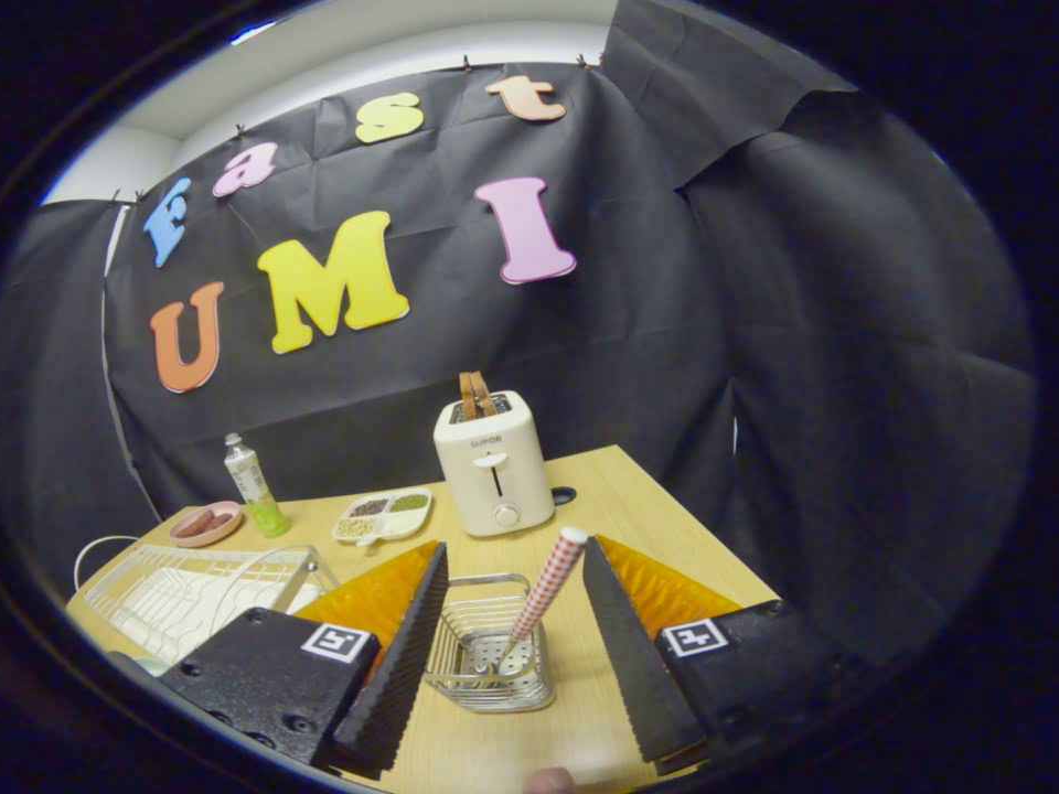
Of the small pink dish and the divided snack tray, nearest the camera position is the divided snack tray.
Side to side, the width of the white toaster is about 11.6 cm.
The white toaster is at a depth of 39.4 cm.
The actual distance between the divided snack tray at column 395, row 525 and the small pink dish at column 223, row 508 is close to 50.9 cm.
